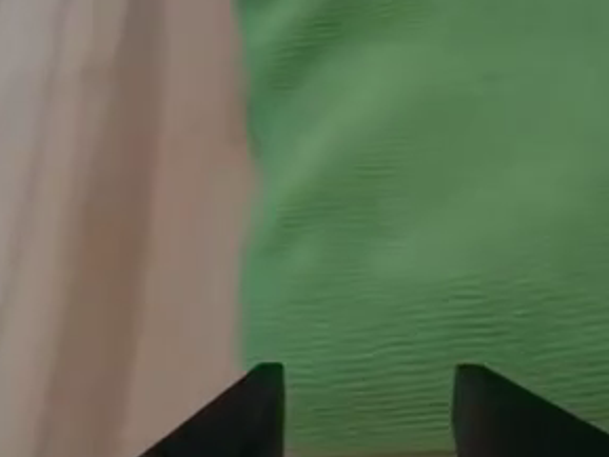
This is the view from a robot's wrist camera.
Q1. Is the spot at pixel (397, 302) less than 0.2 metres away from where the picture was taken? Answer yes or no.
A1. Yes

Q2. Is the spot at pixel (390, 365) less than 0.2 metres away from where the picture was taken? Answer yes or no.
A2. Yes

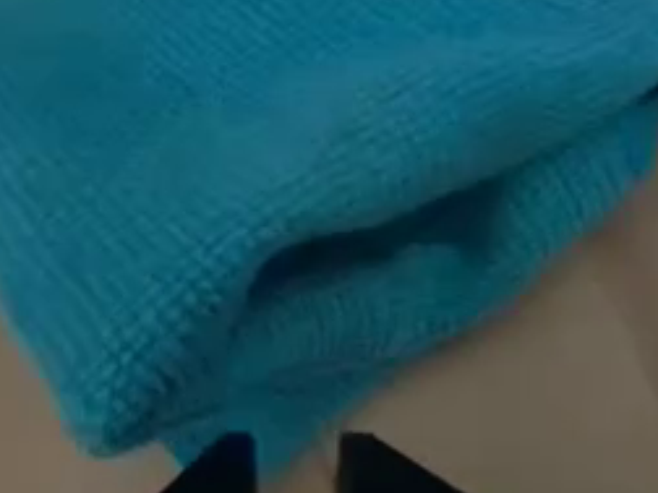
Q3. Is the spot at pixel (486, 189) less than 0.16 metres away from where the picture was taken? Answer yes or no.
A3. Yes

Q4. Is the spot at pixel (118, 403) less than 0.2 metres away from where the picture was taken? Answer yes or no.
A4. Yes

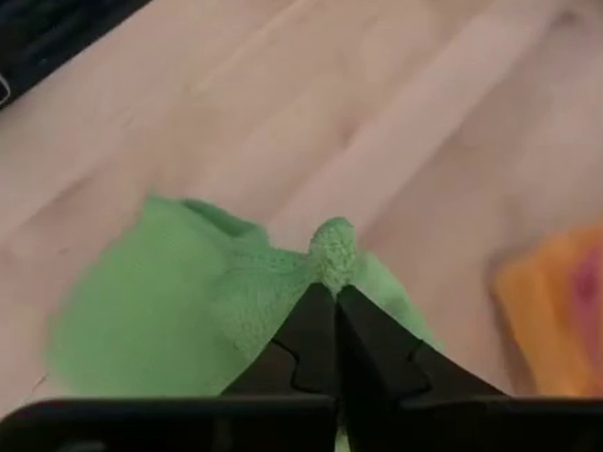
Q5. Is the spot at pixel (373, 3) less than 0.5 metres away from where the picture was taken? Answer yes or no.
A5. Yes

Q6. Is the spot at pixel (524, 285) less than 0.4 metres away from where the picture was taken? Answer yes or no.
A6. Yes

